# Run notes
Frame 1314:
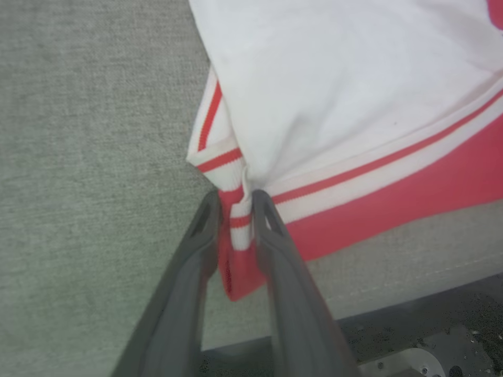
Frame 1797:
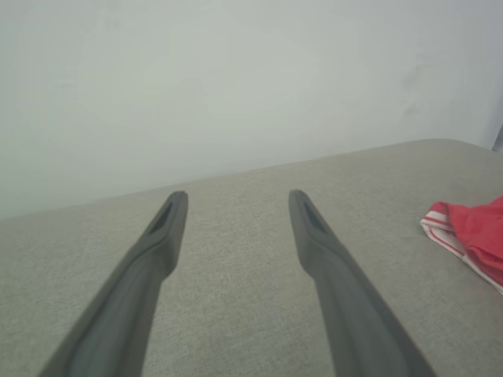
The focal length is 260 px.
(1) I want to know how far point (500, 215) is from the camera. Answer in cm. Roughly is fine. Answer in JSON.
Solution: {"result_cm": 29}
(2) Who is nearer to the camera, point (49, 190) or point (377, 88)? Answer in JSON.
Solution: {"result": "point (49, 190)"}
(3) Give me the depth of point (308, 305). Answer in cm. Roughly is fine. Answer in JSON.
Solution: {"result_cm": 22}
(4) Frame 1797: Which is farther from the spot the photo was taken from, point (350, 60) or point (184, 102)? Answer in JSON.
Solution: {"result": "point (350, 60)"}
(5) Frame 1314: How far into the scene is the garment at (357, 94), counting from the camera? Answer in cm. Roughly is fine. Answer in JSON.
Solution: {"result_cm": 11}
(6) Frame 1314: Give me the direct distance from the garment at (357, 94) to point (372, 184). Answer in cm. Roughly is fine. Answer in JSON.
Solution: {"result_cm": 4}
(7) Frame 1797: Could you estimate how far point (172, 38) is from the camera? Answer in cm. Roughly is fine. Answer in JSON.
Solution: {"result_cm": 46}
